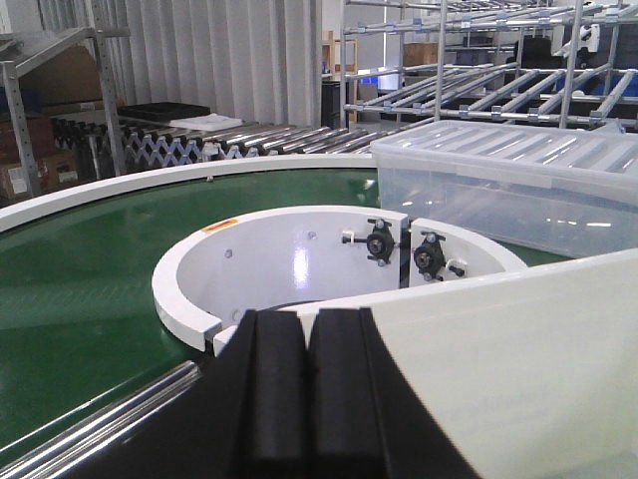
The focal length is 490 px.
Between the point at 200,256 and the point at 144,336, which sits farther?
the point at 200,256

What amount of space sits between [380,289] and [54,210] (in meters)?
0.860

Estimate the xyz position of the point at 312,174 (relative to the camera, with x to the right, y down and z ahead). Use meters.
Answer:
(0.018, -0.140, 1.588)

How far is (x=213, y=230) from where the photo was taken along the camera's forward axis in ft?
3.405

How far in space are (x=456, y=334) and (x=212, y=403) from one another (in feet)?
1.117

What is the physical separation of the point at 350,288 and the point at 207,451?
3.625 feet

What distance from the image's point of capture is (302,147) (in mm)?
2171

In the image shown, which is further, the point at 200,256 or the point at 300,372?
the point at 200,256

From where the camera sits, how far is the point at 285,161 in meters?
1.650

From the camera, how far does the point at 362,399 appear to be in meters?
0.089

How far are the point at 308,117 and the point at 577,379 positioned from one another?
2.436 meters

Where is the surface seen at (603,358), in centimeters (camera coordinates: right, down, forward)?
(26.7, 12.7, 44.6)

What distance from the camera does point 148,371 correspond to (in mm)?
659

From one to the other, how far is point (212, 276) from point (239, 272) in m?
0.075

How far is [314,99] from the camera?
2.744 meters

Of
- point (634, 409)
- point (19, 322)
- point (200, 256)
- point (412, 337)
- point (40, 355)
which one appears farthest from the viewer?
point (200, 256)

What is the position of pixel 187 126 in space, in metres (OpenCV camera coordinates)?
(-0.640, -0.491, 2.654)

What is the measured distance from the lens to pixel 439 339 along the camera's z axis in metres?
0.390

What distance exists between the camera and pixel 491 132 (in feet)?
4.089

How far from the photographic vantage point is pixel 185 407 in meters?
0.086

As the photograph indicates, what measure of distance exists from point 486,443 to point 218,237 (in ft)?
2.314

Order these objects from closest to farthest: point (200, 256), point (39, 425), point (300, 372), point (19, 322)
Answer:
point (300, 372)
point (39, 425)
point (19, 322)
point (200, 256)

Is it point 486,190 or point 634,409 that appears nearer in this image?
point 634,409
